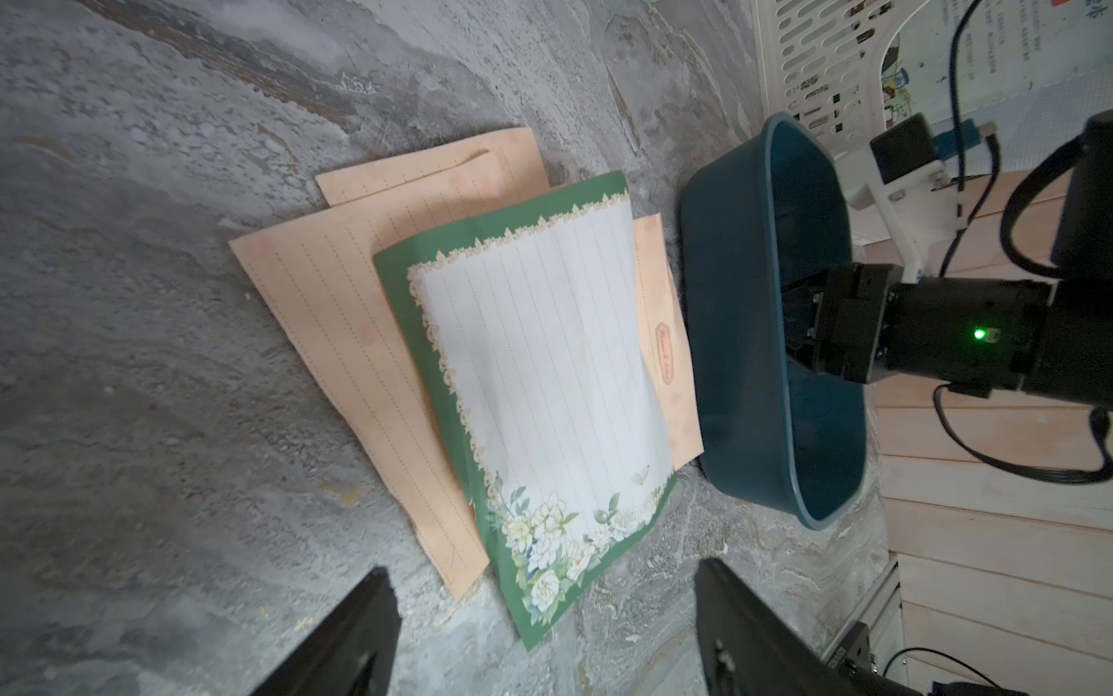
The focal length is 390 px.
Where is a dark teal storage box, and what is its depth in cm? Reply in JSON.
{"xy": [763, 206], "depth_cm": 21.9}
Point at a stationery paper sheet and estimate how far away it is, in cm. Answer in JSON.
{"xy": [307, 259], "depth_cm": 12.7}
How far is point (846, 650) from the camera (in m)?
0.420
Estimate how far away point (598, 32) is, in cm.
23.7
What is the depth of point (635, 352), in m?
0.200
